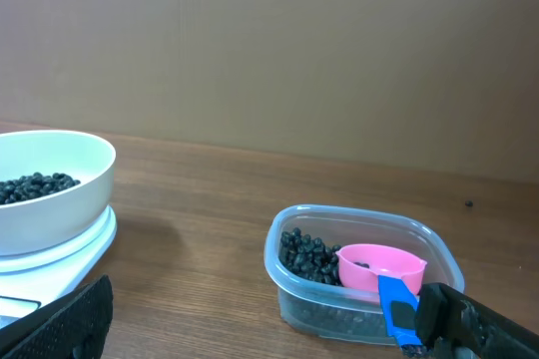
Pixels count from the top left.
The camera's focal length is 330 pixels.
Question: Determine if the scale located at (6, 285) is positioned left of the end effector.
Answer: Yes

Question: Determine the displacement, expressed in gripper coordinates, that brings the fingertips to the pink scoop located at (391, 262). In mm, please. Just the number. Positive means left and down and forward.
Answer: (-118, 135, 182)

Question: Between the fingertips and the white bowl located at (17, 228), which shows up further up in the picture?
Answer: The white bowl located at (17, 228)

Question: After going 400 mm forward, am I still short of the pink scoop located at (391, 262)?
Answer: No

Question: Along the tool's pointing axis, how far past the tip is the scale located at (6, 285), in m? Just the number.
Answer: 0.137

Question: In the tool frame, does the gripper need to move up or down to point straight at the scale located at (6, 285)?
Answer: down

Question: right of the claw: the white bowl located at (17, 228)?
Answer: No

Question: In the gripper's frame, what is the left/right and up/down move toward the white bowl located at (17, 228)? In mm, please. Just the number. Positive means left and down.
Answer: (202, 71)

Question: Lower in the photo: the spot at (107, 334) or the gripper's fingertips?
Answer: The spot at (107, 334)

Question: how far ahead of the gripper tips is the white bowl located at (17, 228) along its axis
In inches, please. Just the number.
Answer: 5.6

